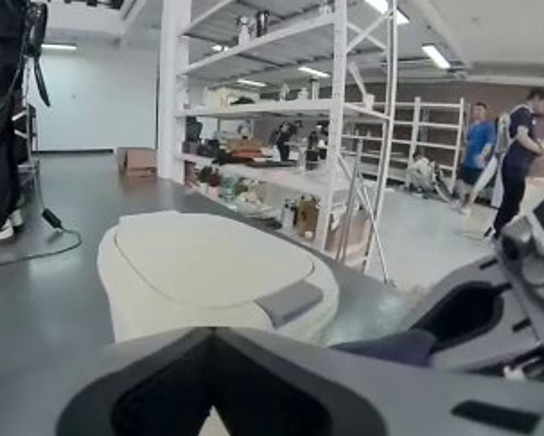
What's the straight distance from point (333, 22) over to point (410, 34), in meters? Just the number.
4.328

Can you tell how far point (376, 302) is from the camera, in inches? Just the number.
38.6

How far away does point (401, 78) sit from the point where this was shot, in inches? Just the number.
235.1

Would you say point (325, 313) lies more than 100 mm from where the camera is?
yep

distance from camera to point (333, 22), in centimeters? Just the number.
113.1

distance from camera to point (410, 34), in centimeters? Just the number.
410.9

